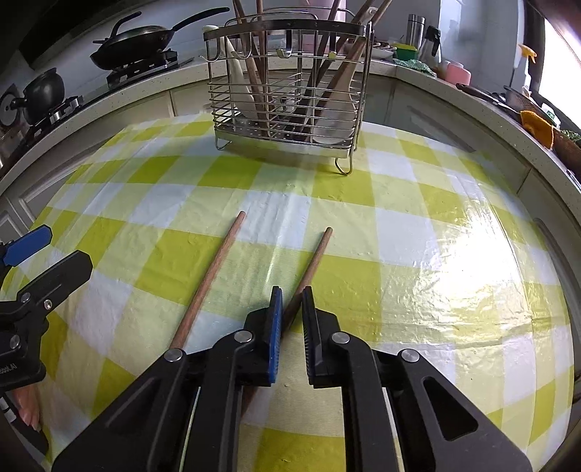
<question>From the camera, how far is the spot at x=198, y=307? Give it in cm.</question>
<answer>12.8 cm.</answer>
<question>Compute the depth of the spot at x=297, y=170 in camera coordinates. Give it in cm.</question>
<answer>21.9 cm.</answer>
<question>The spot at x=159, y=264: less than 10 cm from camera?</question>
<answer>No.</answer>
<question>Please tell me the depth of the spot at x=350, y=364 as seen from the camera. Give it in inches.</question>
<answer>2.5 in.</answer>
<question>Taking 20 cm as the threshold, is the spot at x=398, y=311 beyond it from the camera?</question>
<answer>No.</answer>
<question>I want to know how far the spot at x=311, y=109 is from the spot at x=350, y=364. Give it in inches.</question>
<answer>8.1 in.</answer>
